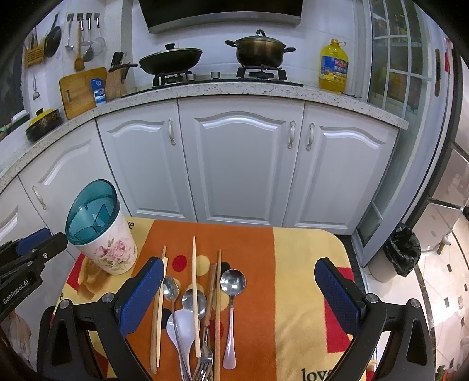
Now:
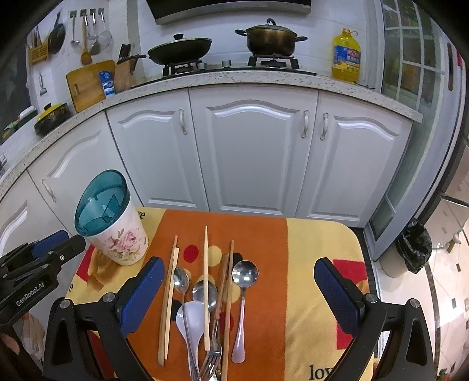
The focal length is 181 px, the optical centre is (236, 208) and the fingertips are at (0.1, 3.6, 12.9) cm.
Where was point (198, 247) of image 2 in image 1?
[186, 257]
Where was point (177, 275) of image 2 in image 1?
[166, 284]
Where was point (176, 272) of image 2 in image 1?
[165, 281]
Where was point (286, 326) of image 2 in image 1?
[276, 333]
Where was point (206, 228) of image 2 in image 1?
[194, 238]
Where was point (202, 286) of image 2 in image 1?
[191, 294]
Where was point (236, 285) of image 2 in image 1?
[224, 293]
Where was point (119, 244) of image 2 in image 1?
[109, 254]
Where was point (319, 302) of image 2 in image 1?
[307, 309]
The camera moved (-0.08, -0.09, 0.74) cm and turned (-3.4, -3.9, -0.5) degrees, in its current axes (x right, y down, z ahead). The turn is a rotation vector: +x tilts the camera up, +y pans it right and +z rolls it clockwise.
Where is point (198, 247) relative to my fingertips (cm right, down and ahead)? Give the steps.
Match in image 1: (186, 257)
Lens distortion: small
Corrected for the turn = (186, 257) rotated by (3.4, 3.9, 0.5) degrees = (199, 245)
Disparity in y = 245 - 247 = -2 px, too small to triangulate
Depth by eye: about 31.9 cm
Right of the camera: about -6.9 cm
Down from the camera: about 7.2 cm
From the fingertips = (right, down, depth) - fingertips = (-6.9, 7.2, 31.9) - (0.1, 3.6, 12.9) = (-7.0, 3.6, 19.0) cm
Between the fingers? no
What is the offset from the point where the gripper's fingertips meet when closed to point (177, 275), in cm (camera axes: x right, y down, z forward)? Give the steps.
Match in image 1: (166, 284)
Lens distortion: too large to triangulate
Depth by eye: about 27.1 cm
Right of the camera: about -9.6 cm
Down from the camera: about 11.0 cm
From the fingertips = (right, down, depth) - fingertips = (-9.6, 11.0, 27.1) - (0.1, 3.6, 12.9) = (-9.7, 7.4, 14.2) cm
Between the fingers? no
